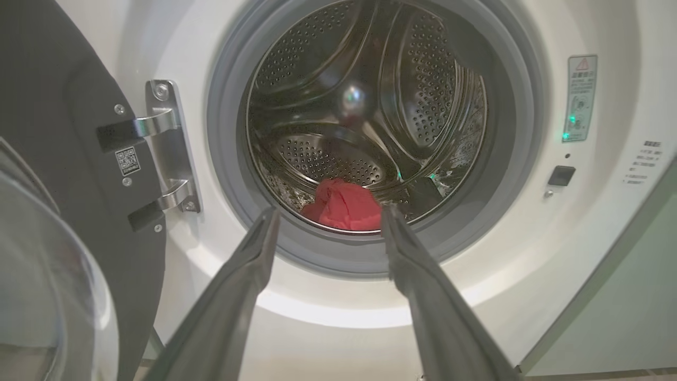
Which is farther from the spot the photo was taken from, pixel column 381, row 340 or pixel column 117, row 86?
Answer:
pixel column 381, row 340
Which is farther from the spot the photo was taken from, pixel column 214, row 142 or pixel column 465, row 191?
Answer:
pixel column 465, row 191
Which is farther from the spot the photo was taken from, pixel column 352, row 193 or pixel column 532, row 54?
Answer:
pixel column 352, row 193
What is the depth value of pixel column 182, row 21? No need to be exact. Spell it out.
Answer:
twenty centimetres
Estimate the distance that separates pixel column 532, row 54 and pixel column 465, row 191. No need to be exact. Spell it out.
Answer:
sixteen centimetres
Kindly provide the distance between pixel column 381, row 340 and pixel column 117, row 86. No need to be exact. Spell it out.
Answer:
forty-three centimetres
